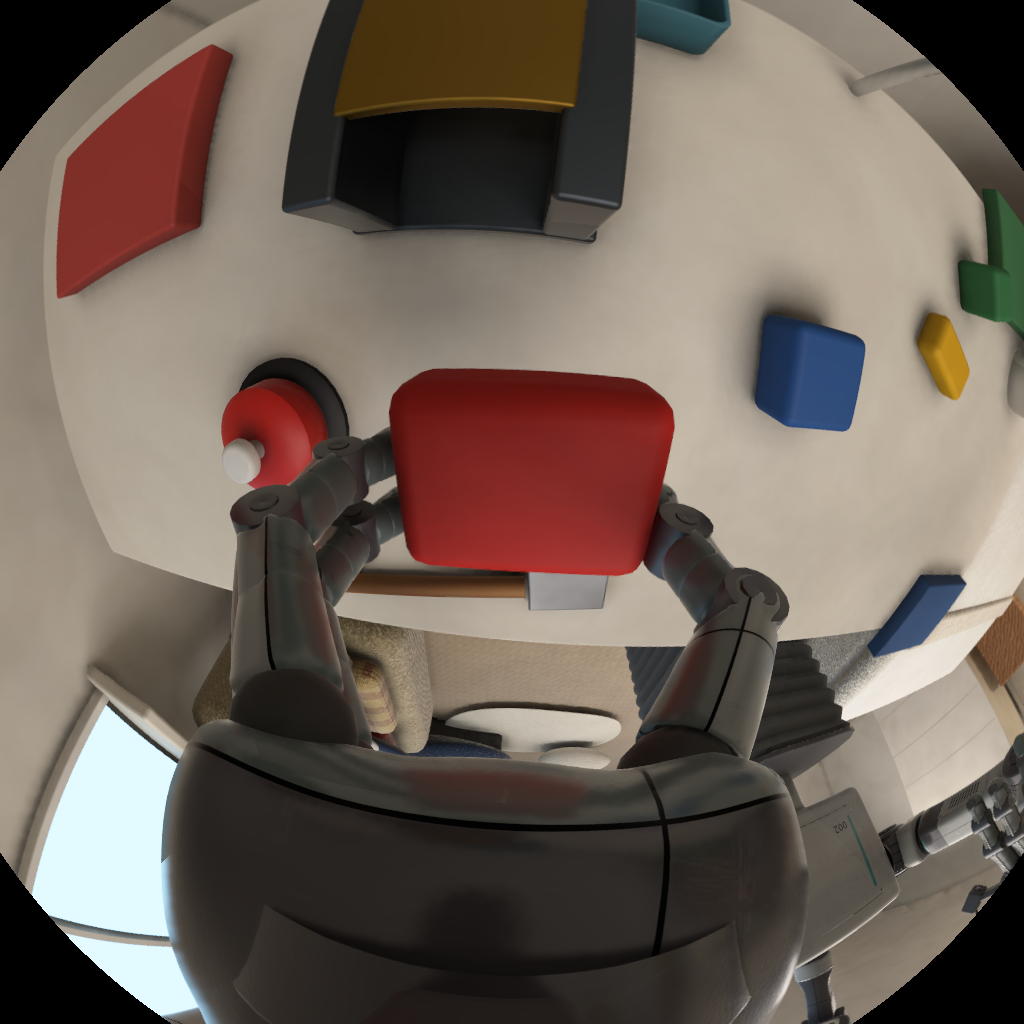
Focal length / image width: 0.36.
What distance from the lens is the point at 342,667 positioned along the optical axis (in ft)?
0.225

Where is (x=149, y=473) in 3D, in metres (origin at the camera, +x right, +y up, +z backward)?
(-0.390, 0.041, -0.261)

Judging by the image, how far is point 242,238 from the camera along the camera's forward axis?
0.157m

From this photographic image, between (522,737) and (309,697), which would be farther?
(522,737)

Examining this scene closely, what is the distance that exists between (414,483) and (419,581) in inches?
8.45

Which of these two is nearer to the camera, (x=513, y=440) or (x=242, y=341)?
(x=513, y=440)

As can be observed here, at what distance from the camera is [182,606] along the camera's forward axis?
2.761ft

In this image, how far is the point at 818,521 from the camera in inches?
10.41

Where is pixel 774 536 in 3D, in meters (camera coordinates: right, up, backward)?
(0.236, -0.022, -0.275)

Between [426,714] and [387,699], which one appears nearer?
[387,699]

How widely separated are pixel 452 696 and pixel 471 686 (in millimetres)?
181

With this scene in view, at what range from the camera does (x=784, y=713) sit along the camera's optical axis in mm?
429

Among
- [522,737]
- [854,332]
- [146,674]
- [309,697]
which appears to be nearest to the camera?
[309,697]

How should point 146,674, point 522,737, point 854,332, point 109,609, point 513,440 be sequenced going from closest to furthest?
point 513,440, point 854,332, point 109,609, point 146,674, point 522,737

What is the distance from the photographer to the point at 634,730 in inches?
85.08

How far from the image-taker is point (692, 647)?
0.222 feet

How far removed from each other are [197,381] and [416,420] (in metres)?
0.277

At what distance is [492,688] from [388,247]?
2.002 meters

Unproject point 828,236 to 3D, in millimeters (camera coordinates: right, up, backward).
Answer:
(221, 192, -137)

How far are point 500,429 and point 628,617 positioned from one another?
0.960 feet

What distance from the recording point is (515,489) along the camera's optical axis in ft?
0.321

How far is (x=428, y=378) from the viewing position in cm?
9.3

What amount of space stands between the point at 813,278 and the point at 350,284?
12.19 inches
